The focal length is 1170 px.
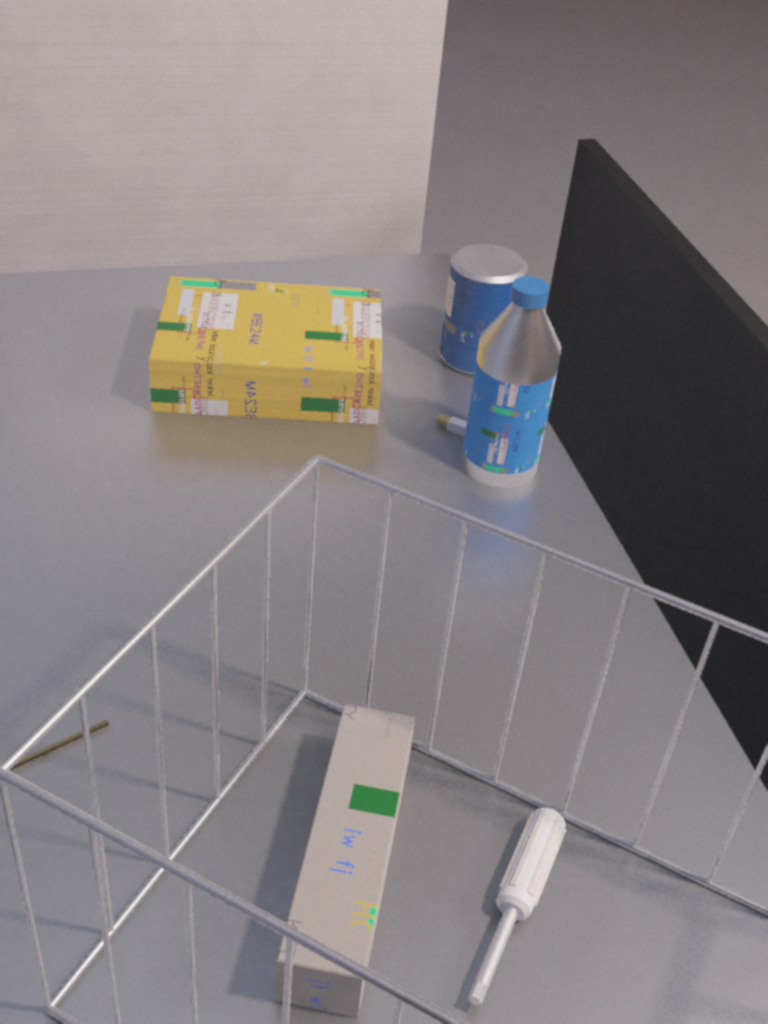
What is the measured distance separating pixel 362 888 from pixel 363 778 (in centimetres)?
7.7

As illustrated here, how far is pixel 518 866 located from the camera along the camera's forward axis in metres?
0.711

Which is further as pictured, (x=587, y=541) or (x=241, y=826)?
(x=587, y=541)

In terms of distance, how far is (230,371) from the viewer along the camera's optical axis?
41.25 inches

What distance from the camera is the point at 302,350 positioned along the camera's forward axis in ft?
3.504

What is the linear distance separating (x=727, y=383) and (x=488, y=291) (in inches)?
9.24

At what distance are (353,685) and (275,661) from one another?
0.060 meters

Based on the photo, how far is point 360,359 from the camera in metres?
1.064

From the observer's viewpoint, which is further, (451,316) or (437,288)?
(437,288)

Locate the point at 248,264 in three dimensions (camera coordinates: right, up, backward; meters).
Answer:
(-0.150, 0.275, -1.302)

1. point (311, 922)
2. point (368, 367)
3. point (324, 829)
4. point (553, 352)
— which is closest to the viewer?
point (311, 922)

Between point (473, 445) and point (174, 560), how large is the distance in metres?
0.278

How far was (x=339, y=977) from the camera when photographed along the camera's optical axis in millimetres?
629

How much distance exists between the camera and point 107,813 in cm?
74.2

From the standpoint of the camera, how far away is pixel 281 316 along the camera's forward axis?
43.73 inches

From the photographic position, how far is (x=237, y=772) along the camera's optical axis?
76.8 cm

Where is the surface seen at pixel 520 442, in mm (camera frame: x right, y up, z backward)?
(116, 59, -1001)

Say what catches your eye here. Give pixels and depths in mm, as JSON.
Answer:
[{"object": "box", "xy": [268, 351], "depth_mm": 1062}]
